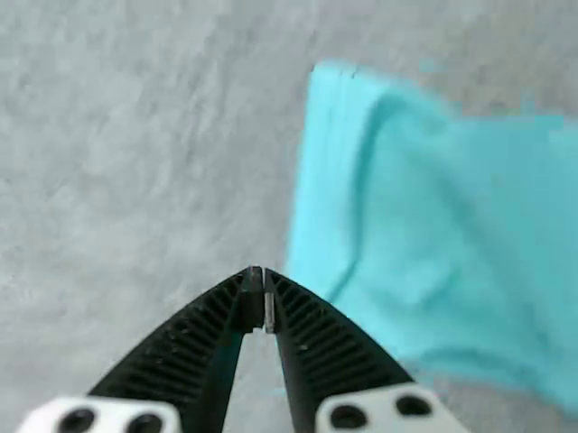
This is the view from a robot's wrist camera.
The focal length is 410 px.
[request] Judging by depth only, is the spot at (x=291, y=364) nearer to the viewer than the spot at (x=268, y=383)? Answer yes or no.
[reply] Yes
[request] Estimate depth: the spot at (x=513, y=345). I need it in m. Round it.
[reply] 0.21 meters
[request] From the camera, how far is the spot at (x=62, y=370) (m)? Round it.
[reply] 0.22 meters
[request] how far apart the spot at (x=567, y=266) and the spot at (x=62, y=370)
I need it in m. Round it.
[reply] 0.27 meters
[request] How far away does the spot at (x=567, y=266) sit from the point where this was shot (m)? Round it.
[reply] 0.21 meters
